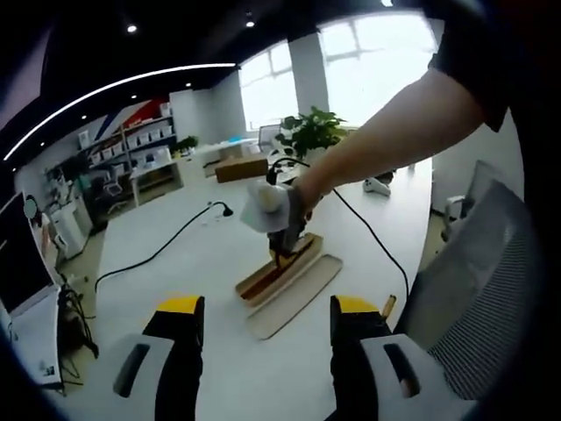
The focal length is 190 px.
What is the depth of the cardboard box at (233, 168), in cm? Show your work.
Real size: about 30.1 cm
Opposite edges: (215, 172), (267, 163)
Apparent size = sqrt((267 - 215)^2 + (172 - 163)^2) = 53 px
Depth = focal length * real size / apparent size = 190 * 30.1 / 53 = 107.9 cm
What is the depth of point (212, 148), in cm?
321.6
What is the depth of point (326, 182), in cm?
27.0
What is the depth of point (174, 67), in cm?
290.6
